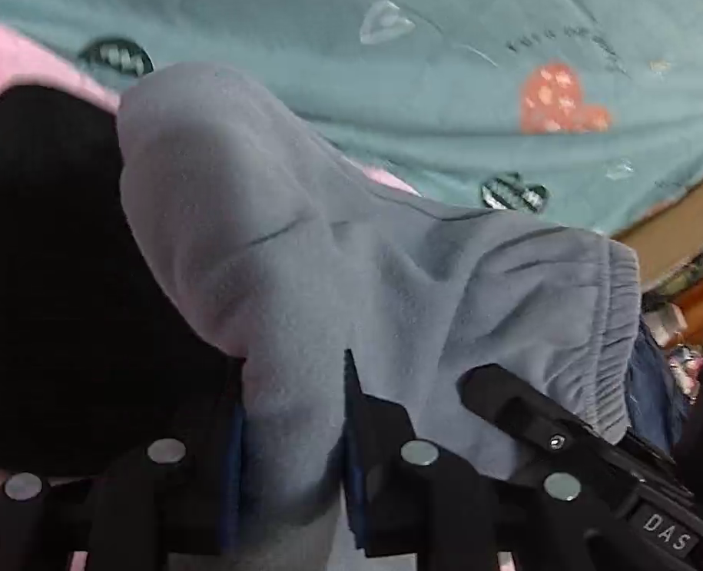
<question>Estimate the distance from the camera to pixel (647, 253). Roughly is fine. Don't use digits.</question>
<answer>Nine hundred sixty-four millimetres.</answer>
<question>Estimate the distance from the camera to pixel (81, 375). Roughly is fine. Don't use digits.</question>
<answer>One hundred seventy-nine millimetres.</answer>
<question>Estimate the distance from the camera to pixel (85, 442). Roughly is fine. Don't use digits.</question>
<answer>One hundred seventy-two millimetres.</answer>
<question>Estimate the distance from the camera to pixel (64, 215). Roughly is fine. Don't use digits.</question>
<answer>One hundred ninety-two millimetres.</answer>
